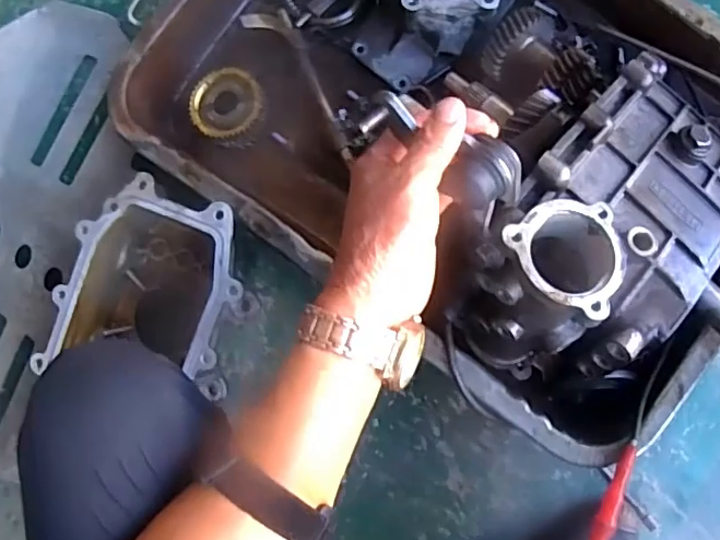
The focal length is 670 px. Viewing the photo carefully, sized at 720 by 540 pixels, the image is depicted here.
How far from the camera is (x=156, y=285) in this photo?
2.291 ft

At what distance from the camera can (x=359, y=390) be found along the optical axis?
346 mm

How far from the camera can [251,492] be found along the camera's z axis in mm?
306

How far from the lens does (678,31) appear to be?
0.588 m

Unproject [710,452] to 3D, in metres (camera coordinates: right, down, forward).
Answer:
(0.376, 0.184, 0.629)

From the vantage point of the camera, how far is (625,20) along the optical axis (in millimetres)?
627

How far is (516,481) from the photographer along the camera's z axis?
657 millimetres

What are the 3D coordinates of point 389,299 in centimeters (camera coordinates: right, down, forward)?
(1.5, 1.5, 35.1)

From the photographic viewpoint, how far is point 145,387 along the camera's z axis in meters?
0.333

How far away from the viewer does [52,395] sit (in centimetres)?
32.7

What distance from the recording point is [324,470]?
1.092 feet

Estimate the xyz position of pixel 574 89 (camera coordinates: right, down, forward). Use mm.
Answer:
(198, -173, 591)
